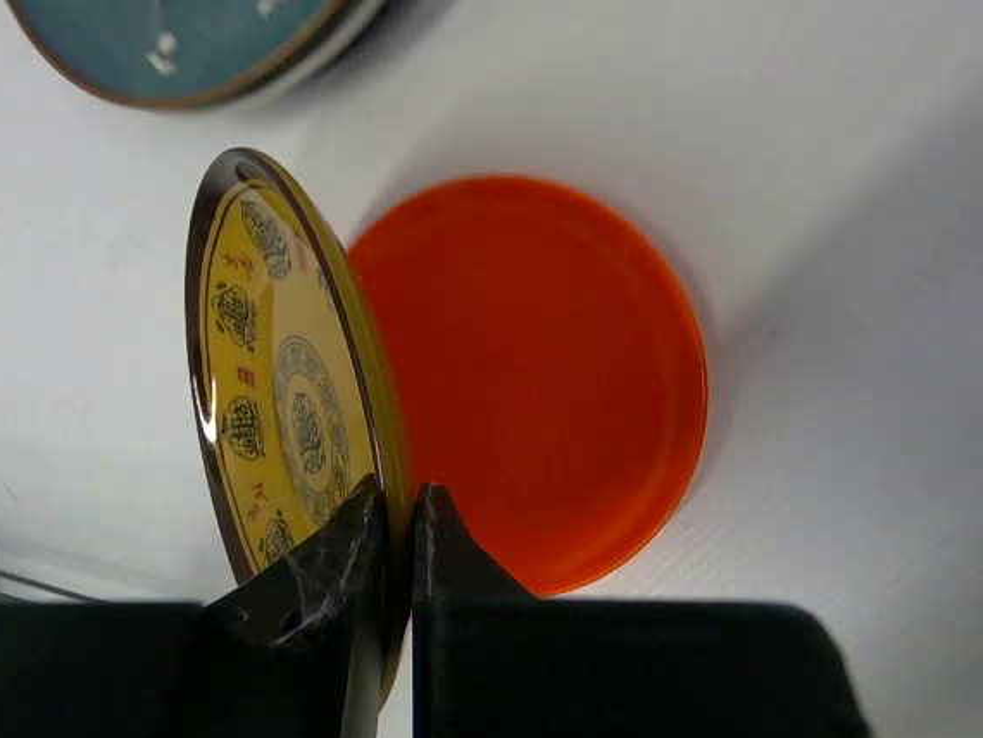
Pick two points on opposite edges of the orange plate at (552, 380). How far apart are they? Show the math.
Physical size ~ 14.3 cm
Opposite edges: (491, 174), (606, 575)
Size in pixels = sqrt((606 - 491)**2 + (575 - 174)**2) = 417 px
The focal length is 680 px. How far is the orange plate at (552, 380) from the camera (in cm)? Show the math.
Depth = focal length * physical size / size in pixels = 680 * 14.3 / 417 = 23.3 cm
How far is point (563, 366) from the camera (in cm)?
23.3
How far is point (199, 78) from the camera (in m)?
0.248
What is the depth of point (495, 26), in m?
0.238
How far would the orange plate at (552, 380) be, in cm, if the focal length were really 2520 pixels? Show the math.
Depth = focal length * physical size / size in pixels = 2520 * 14.3 / 417 = 86.4 cm
